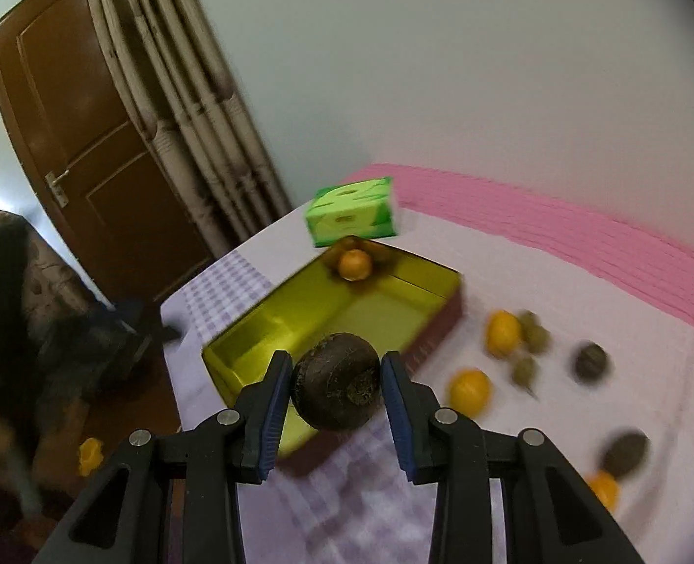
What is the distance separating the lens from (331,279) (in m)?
0.389

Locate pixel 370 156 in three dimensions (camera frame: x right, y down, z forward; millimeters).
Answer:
(59, -310, 705)

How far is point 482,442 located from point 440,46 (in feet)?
1.728

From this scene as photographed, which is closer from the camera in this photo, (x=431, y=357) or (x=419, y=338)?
(x=419, y=338)

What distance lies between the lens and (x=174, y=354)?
38.9cm

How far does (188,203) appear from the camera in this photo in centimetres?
106.1

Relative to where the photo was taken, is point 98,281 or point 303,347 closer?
point 303,347

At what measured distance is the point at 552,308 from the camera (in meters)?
0.255

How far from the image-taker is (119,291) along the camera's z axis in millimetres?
1147

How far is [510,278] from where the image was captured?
30.5cm

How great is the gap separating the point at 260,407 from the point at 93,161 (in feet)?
4.630

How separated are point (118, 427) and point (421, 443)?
155.4 centimetres

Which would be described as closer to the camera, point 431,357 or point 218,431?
point 218,431

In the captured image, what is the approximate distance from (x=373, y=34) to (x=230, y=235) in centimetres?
102.8

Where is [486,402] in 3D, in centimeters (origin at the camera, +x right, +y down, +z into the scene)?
(10.8, 9.2, 20.2)

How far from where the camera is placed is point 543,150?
35.5 centimetres

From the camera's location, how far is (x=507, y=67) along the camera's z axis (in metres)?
0.306

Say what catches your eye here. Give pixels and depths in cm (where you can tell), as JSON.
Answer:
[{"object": "gold tin tray", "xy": [250, 336], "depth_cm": 33.8}, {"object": "brown door", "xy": [78, 111]}, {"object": "dark brown round fruit", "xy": [336, 381], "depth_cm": 10.6}, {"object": "green tissue box", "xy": [355, 217], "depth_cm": 42.5}, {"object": "pink mat", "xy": [559, 228], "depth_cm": 33.1}]
